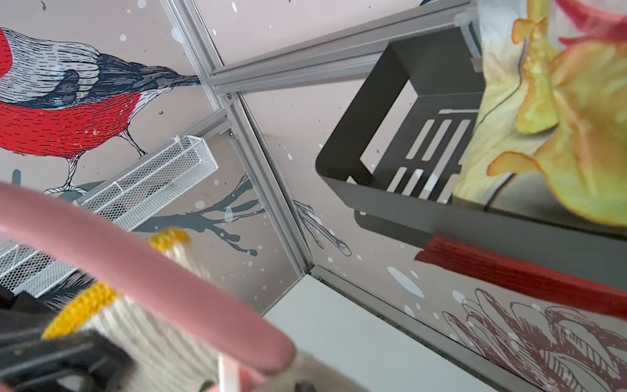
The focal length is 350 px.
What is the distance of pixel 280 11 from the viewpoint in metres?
0.44

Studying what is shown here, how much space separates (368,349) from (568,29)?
0.52 meters

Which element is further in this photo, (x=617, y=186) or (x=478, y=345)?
(x=478, y=345)

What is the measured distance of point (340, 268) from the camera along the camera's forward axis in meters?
0.73

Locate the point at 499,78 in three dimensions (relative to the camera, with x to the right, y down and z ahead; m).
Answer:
(0.098, -0.059, 0.211)

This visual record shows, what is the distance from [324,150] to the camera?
0.26 meters

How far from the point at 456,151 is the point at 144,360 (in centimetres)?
23.5

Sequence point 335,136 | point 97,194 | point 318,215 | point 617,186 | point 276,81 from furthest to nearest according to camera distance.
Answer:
point 318,215 → point 97,194 → point 276,81 → point 335,136 → point 617,186

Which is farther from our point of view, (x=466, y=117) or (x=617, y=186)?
(x=466, y=117)

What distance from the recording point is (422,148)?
0.945ft

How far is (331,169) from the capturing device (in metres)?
0.27

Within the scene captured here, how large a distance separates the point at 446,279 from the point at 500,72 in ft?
1.21

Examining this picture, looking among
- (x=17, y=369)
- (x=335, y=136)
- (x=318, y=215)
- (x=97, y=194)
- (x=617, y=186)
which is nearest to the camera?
(x=17, y=369)

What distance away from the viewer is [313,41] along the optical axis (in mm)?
392

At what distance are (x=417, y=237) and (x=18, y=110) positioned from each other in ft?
1.84

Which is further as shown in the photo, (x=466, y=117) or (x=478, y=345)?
(x=478, y=345)

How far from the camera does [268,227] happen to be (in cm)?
75.9

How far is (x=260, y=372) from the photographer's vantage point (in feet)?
0.23

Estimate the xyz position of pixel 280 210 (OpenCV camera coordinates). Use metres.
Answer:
(-0.073, 0.028, 0.742)

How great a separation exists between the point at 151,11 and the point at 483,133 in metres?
0.55

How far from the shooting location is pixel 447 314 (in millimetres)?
559

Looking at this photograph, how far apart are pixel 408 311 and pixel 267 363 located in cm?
59.9

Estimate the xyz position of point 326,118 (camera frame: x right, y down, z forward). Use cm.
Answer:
(1.4, -10.4, 51.7)
